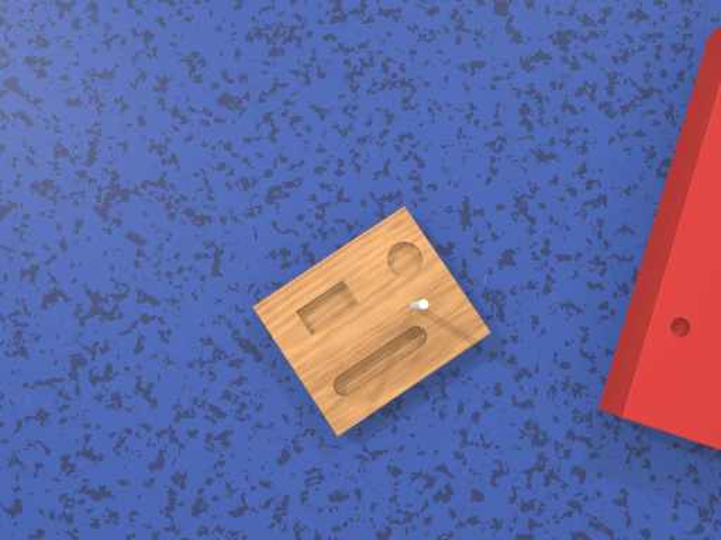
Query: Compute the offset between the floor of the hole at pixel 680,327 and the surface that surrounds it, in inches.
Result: 0.2 inches
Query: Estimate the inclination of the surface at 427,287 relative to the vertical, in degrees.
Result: 90°
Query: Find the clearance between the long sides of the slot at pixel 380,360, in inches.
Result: 0.5 inches
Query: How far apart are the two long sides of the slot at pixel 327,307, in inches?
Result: 0.6 inches
